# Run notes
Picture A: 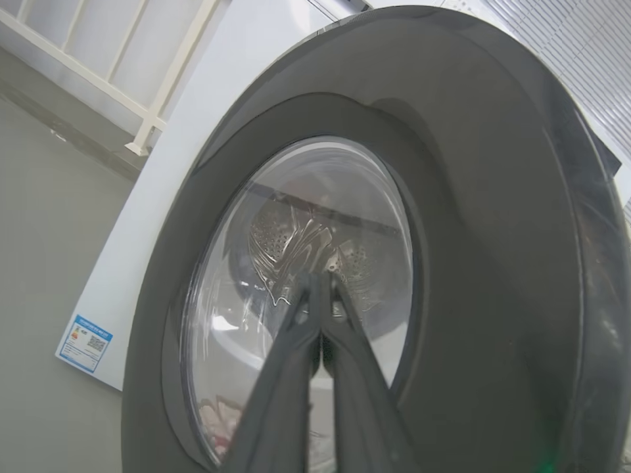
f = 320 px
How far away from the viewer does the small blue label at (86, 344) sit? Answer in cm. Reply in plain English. The range from the camera to the small blue label at (86, 344) is 54.7cm.
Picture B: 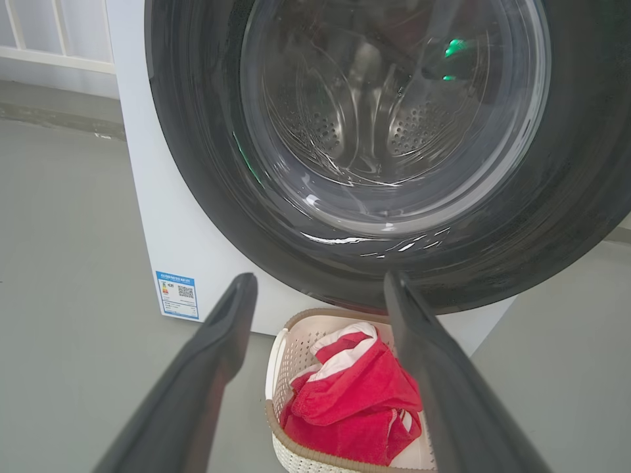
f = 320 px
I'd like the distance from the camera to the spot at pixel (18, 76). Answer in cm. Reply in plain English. The spot at pixel (18, 76) sits 114.8cm from the camera.
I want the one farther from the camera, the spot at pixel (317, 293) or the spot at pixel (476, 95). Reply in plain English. Comparing the spot at pixel (476, 95) and the spot at pixel (317, 293), the more distant object is the spot at pixel (317, 293).
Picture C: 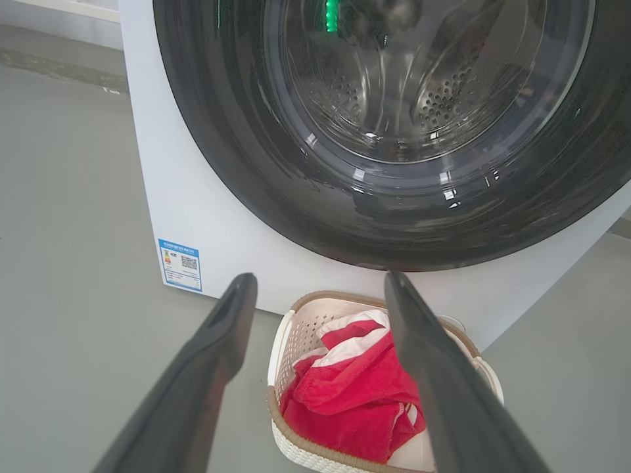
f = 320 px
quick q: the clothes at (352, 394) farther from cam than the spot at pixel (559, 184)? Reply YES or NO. YES
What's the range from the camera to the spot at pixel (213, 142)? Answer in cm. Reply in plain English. From the viewpoint of this photo, the spot at pixel (213, 142) is 34.8cm away.
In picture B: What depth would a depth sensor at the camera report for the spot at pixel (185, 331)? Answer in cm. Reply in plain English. The range from the camera to the spot at pixel (185, 331) is 60.8cm.
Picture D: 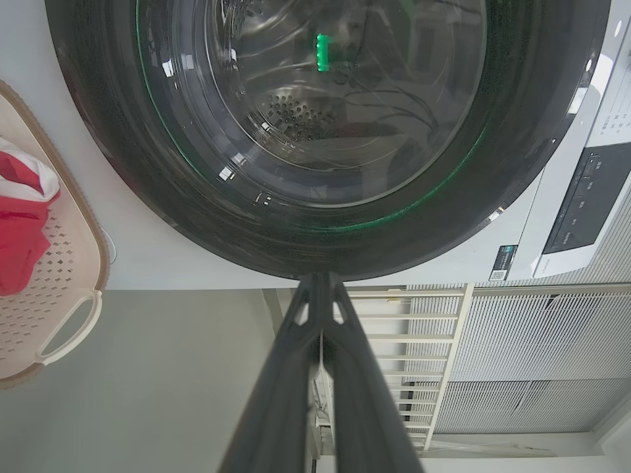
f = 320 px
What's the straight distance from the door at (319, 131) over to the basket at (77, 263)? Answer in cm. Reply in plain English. Between the door at (319, 131) and the basket at (77, 263), the distance is 36.7cm.
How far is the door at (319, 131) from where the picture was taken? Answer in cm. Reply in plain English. The door at (319, 131) has a depth from the camera of 36.6cm.
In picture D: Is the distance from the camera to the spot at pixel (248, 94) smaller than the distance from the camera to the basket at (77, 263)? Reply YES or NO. YES
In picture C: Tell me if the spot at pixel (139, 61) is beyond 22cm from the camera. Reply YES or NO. YES
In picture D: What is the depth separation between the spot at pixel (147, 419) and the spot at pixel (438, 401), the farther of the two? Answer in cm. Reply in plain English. Taking the spot at pixel (147, 419) as the reference, the spot at pixel (438, 401) is farther away by 117.6cm.
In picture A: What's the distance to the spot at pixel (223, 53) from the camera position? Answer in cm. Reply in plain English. Measured from the camera, the spot at pixel (223, 53) is 37.7cm away.
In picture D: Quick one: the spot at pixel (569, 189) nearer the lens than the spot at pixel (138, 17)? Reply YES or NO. NO
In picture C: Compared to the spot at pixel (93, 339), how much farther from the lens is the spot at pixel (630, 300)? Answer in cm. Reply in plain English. The difference in camera distance, the spot at pixel (630, 300) minus the spot at pixel (93, 339), is 33.5cm.
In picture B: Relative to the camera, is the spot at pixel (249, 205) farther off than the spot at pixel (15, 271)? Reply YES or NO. NO
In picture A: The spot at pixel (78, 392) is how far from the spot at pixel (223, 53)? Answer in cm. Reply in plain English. The direct distance between the spot at pixel (223, 53) and the spot at pixel (78, 392) works out to 61.3cm.
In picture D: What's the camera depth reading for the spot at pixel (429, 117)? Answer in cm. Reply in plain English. The spot at pixel (429, 117) sits 32.5cm from the camera.
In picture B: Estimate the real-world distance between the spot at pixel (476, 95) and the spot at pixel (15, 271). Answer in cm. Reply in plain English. The distance from the spot at pixel (476, 95) to the spot at pixel (15, 271) is 90.6cm.
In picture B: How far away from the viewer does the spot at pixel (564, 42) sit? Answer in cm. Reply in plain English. The camera sees the spot at pixel (564, 42) at a depth of 26.8cm.
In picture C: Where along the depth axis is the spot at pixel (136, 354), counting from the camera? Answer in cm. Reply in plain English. Seen from the camera, the spot at pixel (136, 354) lies at a depth of 50.1cm.
